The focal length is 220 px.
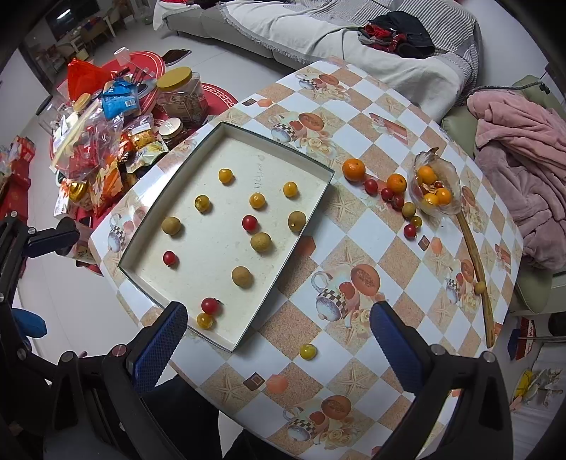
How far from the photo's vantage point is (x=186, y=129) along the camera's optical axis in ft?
1.770

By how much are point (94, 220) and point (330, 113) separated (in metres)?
0.710

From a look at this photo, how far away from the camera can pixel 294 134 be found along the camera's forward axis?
35.7cm

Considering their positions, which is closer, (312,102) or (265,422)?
(265,422)

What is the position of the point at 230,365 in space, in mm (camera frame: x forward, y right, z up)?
(262, -65, -172)

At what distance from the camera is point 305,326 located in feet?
0.924

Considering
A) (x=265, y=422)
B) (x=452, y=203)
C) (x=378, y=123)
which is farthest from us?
(x=378, y=123)

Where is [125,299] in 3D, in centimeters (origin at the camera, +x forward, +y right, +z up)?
(27.4, -24.0, -9.1)

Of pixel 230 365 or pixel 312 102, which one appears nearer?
pixel 230 365

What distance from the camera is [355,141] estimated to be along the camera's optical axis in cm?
35.8

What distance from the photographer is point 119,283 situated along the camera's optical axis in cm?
27.9

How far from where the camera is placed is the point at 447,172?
315mm

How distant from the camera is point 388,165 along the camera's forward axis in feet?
1.143

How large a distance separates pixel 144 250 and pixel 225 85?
1.317 m

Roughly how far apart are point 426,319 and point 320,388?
206 millimetres

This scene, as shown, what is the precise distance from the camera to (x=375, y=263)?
0.999 feet

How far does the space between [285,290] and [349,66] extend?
57.6 centimetres
